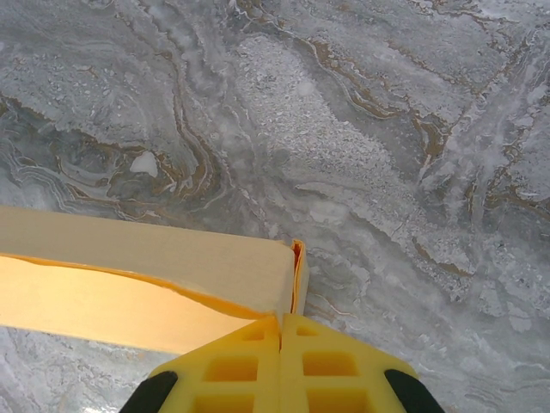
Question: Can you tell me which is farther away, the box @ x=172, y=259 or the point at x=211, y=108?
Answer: The point at x=211, y=108

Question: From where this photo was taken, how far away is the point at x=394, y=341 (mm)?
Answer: 195 mm

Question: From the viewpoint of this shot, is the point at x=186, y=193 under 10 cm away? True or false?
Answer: False

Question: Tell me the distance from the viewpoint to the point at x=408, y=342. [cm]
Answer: 19.4 cm

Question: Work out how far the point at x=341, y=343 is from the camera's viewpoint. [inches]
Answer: 2.9 in

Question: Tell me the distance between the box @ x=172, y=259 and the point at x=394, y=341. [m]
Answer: 0.149 m

